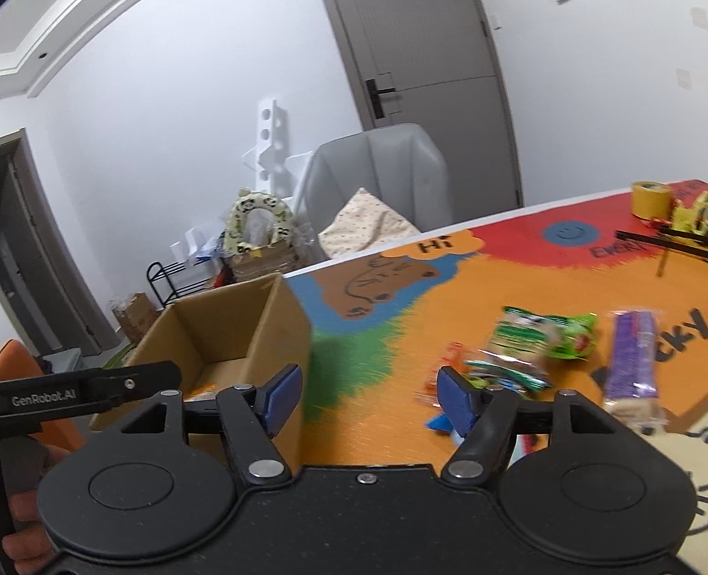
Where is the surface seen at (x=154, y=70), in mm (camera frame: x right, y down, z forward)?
(-1295, -1392, 1566)

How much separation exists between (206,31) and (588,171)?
2.19 metres

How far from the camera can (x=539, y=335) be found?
0.23m

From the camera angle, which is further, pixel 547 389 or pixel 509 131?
pixel 509 131

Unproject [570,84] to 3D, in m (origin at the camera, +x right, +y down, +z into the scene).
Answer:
(0.875, -0.837, 0.992)

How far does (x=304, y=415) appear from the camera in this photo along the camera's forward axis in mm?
311

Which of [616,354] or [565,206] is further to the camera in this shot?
[565,206]

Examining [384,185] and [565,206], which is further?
[384,185]

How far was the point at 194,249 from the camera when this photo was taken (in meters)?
2.04

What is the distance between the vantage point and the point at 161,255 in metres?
2.18

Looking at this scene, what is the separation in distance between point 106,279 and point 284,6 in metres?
2.41

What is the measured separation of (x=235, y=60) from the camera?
1.59m

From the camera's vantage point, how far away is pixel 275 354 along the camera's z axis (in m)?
0.27

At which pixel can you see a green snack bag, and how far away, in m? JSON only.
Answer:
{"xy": [534, 339], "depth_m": 0.232}

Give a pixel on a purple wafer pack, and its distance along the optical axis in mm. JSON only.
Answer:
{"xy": [632, 358], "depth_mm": 200}

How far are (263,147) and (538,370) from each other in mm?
1864

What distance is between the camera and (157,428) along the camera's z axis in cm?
7.5

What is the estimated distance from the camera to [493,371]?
237mm

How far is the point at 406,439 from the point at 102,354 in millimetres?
3167
